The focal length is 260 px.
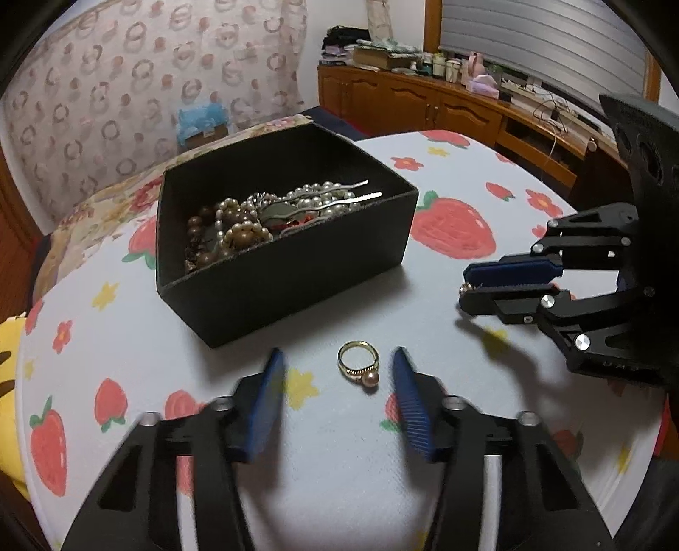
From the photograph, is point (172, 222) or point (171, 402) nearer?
point (171, 402)

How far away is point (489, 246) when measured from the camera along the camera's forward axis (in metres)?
0.177

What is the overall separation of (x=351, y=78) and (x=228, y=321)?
1945 mm

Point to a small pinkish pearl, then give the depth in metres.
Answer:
(371, 379), 0.120 metres

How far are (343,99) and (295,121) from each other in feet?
2.625

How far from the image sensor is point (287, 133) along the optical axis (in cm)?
17.7

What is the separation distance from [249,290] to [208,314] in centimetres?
2.3

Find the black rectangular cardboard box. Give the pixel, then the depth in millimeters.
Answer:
[297,276], 121 millimeters

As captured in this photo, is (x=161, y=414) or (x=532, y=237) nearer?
(x=161, y=414)

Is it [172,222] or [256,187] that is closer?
[172,222]

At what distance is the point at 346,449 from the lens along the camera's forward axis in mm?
102

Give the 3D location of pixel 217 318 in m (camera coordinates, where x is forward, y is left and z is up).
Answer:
(0.113, 0.057, -0.014)

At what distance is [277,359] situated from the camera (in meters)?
0.112

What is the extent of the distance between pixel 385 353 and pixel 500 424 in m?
0.073

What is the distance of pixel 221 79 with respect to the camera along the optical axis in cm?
124.0

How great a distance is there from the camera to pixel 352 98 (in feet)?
4.928

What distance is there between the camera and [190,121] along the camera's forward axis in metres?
1.301

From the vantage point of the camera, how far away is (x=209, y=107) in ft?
4.374

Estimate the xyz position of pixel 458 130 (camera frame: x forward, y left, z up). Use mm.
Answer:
(1045, -600, 799)
